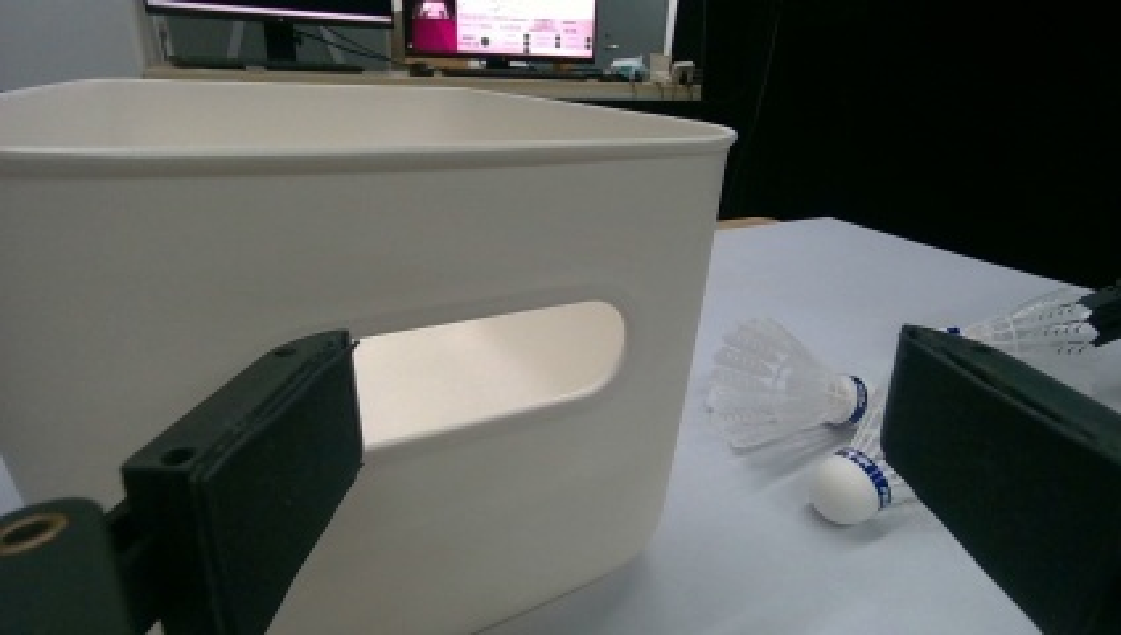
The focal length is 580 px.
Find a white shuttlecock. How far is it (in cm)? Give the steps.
Pixel: (791, 406)
Edges: (769, 318), (794, 431)
Size in the image = √((794 - 769)² + (431 - 318)²) = 116 px
Real size ≈ 5.7 cm
Distance = focal length × real size / size in the image = 580 × 5.7 / 116 = 28.5 cm
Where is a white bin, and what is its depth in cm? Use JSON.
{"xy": [236, 218], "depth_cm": 9.6}
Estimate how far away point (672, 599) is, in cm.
19.4
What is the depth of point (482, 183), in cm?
11.5
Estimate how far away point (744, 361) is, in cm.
28.4
